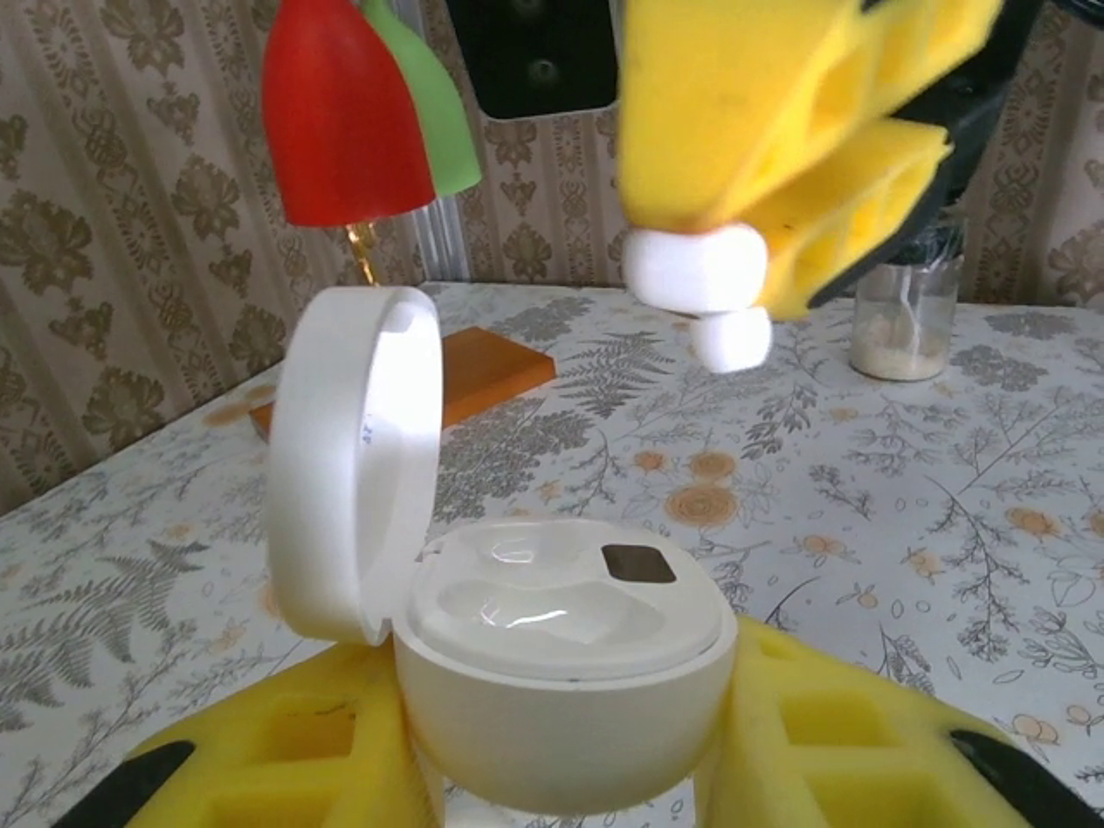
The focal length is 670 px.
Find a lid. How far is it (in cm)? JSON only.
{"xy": [354, 444], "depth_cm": 5.8}
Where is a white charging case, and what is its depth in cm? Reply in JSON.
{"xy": [564, 647], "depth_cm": 6.4}
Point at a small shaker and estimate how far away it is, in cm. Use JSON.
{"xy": [906, 297], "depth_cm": 44.6}
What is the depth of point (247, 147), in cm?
61.7
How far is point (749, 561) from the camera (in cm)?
33.4
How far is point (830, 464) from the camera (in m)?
0.397
